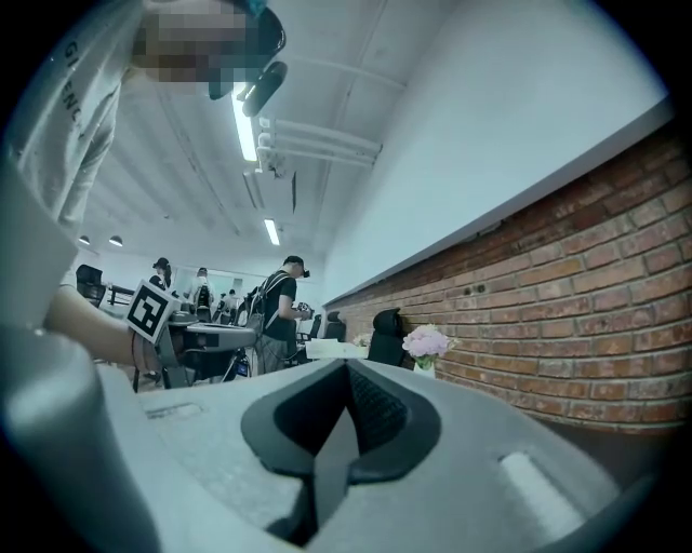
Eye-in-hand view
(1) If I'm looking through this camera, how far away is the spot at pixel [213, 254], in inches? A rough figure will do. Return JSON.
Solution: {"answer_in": 167}
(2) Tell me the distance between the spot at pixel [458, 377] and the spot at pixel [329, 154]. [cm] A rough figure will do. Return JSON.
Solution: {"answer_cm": 244}
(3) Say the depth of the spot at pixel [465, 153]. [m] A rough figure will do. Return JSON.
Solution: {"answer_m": 0.52}
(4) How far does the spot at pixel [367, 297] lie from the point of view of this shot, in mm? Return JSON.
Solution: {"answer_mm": 1849}
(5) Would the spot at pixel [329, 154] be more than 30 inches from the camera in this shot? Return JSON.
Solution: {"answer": true}
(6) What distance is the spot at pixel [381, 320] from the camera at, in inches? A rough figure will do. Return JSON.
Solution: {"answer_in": 46}
